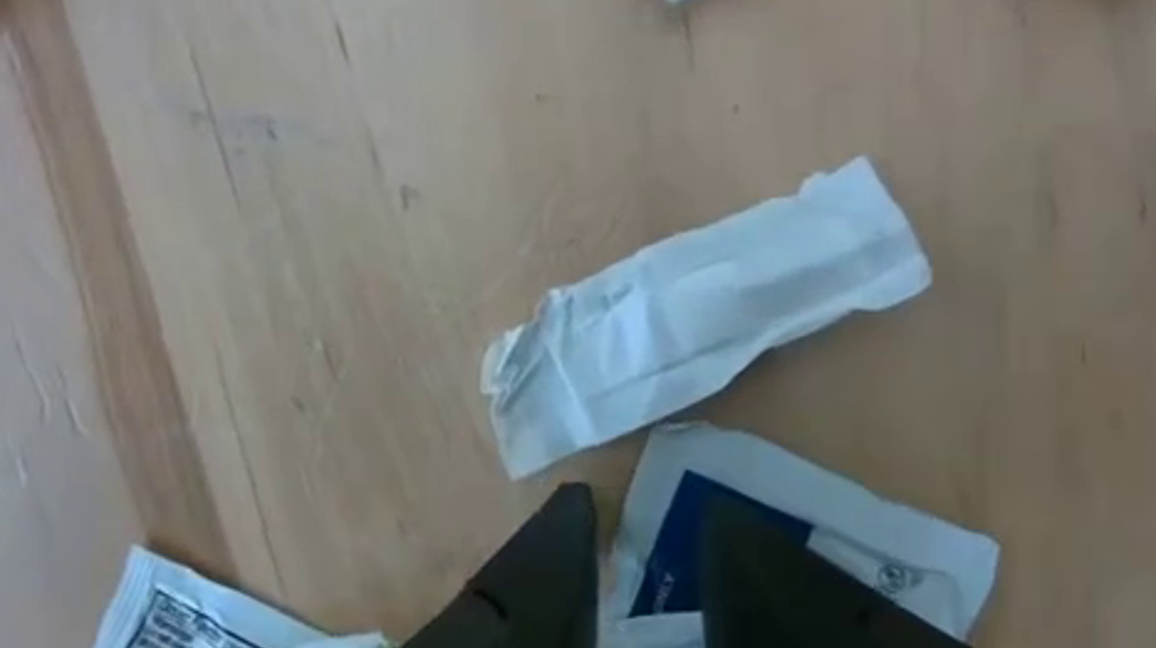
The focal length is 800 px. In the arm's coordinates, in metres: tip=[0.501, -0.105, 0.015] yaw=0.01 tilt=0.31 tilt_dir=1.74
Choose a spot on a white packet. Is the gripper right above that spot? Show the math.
White packet: at (639, 340)
Spot straight below the gripper: (657, 529)
Offset right in the picture ≈ -0.003 m
Offset up in the picture ≈ 0.026 m
Picture right, in the arm's axes = (cos(yaw), sin(yaw)) = (cos(0.01), sin(0.01)) = (1.000, 0.010)
Picture up, in the arm's axes = (-sin(yaw), cos(yaw)) = (-0.010, 1.000)
Move = offset right × picture right + offset up × picture up = -0.003 × (1.000, 0.010) + 0.026 × (-0.010, 1.000) = (-0.003, 0.026) m
Goal = tip + move = (0.501, -0.105) + (-0.003, 0.026) = (0.498, -0.079) m
Distance to move = √((-0.003)² + 0.026²) = 0.026 m
Lined up (within 0.02 m)? 0.026 ≥ 0.02, so no
